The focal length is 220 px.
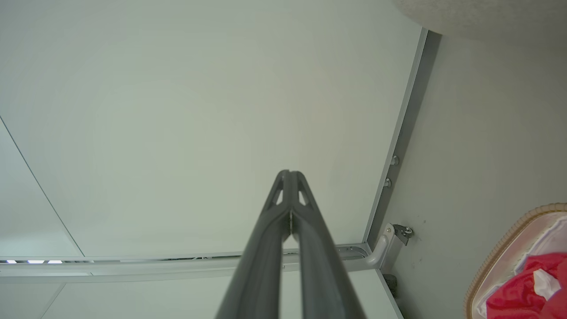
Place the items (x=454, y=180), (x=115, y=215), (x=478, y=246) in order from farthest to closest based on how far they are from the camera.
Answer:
(x=115, y=215) → (x=454, y=180) → (x=478, y=246)

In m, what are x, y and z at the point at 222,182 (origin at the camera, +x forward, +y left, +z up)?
(0.738, 0.206, -0.080)

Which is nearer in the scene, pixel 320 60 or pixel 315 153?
pixel 320 60

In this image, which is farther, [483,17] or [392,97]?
[392,97]

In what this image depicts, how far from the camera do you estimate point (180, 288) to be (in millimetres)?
732

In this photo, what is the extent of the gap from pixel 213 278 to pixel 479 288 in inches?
29.21

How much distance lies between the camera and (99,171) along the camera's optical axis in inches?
26.34

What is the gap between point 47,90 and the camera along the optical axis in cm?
54.6

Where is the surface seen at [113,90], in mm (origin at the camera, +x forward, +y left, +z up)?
(567, 456, 184)

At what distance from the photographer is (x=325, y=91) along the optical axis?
62.7cm

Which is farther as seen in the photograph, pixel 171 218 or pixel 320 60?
pixel 171 218

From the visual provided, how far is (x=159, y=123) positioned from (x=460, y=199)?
843 millimetres

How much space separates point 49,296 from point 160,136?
2.196 feet

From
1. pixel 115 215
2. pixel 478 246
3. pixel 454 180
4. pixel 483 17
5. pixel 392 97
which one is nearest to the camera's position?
pixel 483 17

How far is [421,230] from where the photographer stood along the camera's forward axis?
69.1 centimetres

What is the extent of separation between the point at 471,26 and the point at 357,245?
2.942 feet

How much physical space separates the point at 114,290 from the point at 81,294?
0.105 meters

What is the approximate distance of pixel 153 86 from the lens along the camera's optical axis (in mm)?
576

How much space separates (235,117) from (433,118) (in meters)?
0.586

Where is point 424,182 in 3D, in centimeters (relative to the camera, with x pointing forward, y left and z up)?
(67.6, -44.3, -7.5)

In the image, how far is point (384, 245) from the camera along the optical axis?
76.5 centimetres

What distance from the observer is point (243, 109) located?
2.078 feet

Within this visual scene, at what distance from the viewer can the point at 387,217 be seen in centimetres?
89.4
